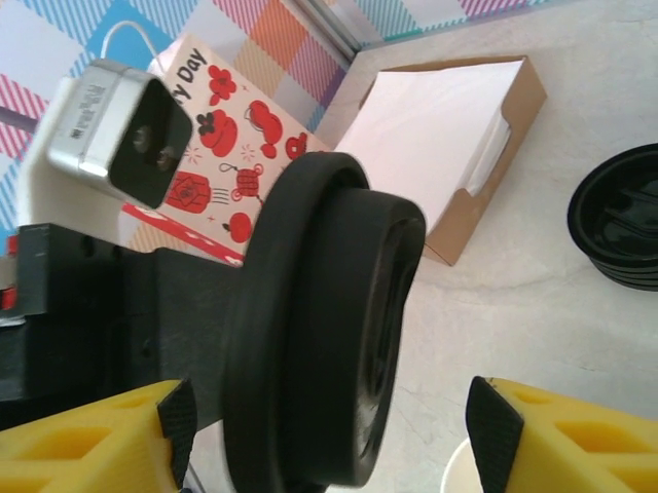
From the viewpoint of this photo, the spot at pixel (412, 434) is 357mm away.
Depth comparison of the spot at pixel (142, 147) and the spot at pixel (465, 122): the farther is the spot at pixel (465, 122).
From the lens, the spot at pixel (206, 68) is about 474mm away.
